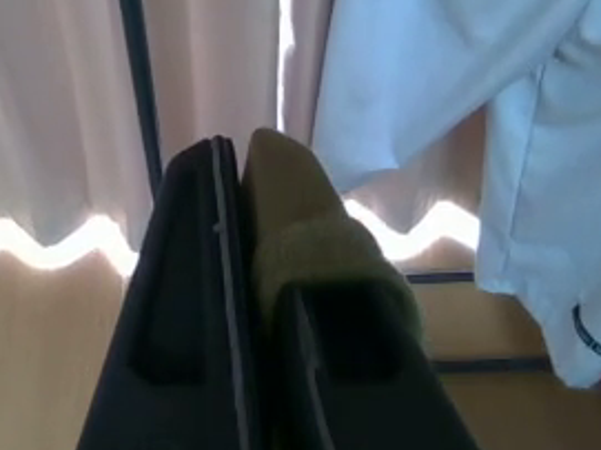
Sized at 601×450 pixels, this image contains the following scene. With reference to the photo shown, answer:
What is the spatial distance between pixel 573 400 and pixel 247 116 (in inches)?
26.48

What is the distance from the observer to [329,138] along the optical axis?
1036 millimetres

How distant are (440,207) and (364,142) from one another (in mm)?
329

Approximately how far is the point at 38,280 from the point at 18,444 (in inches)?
11.88

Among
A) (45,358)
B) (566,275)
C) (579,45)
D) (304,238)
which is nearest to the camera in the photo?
(304,238)

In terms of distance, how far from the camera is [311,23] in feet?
3.12

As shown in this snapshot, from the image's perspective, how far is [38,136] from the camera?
3.658 ft

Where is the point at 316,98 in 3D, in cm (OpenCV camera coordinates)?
(1.7, -17.9, 105.2)

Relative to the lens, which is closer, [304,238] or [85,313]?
[304,238]

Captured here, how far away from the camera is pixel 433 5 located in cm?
85.8

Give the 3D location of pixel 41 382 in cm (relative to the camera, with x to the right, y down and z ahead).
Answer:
(-43.3, 26.2, 119.1)

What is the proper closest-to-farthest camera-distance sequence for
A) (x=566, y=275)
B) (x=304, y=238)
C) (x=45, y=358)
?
(x=304, y=238) < (x=566, y=275) < (x=45, y=358)

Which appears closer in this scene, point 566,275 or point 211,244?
point 211,244

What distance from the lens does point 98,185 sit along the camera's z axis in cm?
130.0

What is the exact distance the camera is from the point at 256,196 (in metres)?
0.11

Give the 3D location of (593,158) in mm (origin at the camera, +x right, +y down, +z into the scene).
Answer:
(305, -73, 845)

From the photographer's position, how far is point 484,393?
1232 mm

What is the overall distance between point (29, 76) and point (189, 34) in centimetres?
24.0

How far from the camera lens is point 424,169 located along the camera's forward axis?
1236 mm

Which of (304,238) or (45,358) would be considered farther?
(45,358)

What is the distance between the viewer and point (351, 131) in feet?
3.35

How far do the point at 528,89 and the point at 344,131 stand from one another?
0.25m

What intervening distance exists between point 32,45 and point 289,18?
361 millimetres
